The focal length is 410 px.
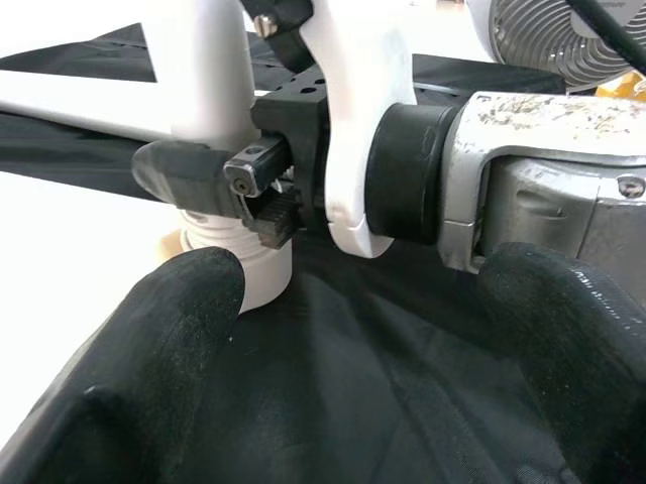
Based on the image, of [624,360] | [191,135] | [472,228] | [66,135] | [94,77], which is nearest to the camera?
[624,360]

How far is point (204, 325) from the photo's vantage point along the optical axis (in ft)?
0.252

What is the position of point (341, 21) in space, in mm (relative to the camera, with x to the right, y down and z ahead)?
(2, -55, 101)

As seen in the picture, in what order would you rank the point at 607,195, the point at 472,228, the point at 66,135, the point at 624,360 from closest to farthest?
the point at 624,360 → the point at 607,195 → the point at 472,228 → the point at 66,135

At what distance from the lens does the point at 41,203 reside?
0.721 feet

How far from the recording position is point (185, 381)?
0.068m

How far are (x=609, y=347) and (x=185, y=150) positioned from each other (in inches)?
5.15

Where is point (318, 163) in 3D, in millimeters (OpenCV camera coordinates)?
(-4, -23, 124)

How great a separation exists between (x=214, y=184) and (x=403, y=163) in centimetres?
6.0

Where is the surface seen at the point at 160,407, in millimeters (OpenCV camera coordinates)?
(-26, 26, 60)

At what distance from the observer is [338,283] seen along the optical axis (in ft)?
0.647

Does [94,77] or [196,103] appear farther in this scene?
[94,77]

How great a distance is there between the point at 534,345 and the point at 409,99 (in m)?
0.089

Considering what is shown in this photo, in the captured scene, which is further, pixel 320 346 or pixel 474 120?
pixel 320 346

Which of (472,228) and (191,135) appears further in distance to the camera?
(191,135)

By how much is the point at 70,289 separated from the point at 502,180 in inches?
7.02

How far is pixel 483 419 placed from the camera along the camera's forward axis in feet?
0.490

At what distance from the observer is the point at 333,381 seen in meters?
0.159

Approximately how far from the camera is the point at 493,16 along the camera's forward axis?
470 mm

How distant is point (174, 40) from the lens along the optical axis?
0.128 meters

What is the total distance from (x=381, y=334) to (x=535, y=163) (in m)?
0.102

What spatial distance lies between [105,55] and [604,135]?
1.565 feet

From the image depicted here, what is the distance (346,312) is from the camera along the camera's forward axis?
0.185m
